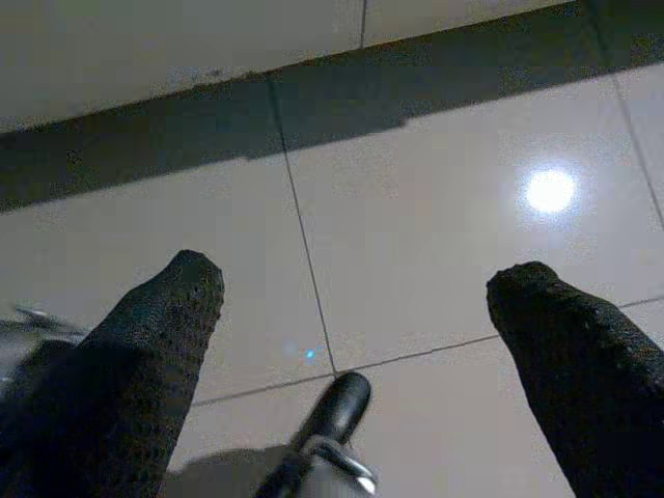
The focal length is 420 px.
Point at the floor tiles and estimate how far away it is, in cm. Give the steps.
Location: (548, 191)
Edge pixels: (312, 259), (645, 181)
Apparent size = sqrt((645 - 312)^2 + (259 - 181)^2) = 342 px
Physical size ≈ 56.7 cm
Distance = focal length * physical size / apparent size = 420 * 56.7 / 342 = 69.6 cm
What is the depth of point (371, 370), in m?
0.632
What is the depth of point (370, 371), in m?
0.632
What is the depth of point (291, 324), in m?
0.651
